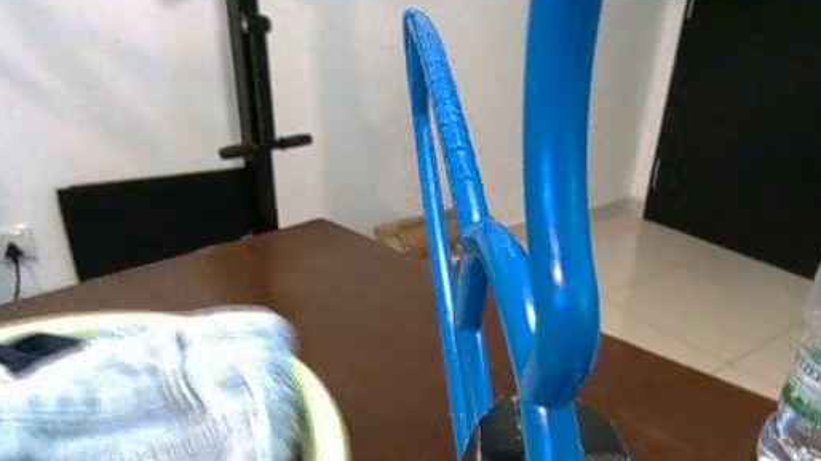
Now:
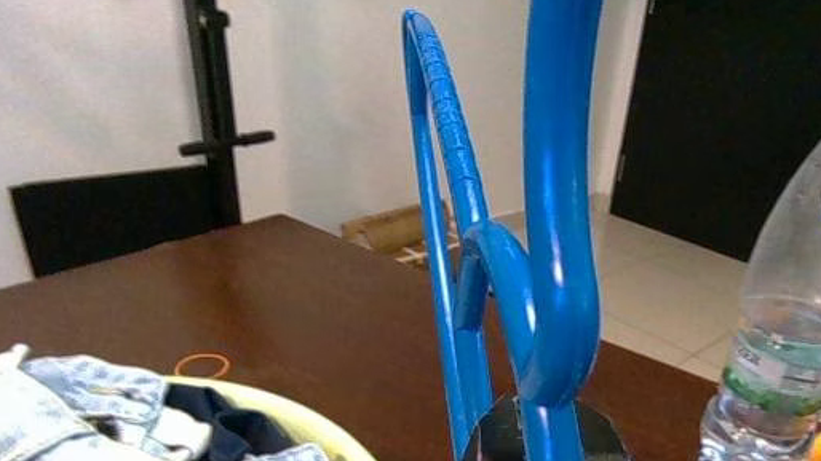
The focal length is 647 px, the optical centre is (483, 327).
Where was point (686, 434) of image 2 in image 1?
[740, 452]
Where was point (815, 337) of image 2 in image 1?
out of view
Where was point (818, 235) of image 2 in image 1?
out of view
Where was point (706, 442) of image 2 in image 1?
out of view
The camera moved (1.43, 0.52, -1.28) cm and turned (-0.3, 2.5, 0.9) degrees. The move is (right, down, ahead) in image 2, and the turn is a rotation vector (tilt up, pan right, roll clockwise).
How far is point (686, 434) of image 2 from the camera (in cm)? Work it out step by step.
In image 1: (740, 452)
Lens distortion: small
With the camera's turn undone = (740, 452) rotated by (0.3, -2.5, -0.9) degrees = (709, 443)
Shift in x = 709 - 686 = 23 px
Pixels from centre = 709 - 483 = 226 px
Depth = (focal length · move right - pixels from centre · move ahead) / shift = (647 · 1.43 - 226 · (-1.28)) / 23 = (925.21 - (-289.28)) / 23 = 1214.49 / 23 = 52.8 cm
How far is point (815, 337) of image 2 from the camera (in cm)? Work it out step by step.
In image 1: out of view, so can't triangulate
Depth ≈ 40.0 cm
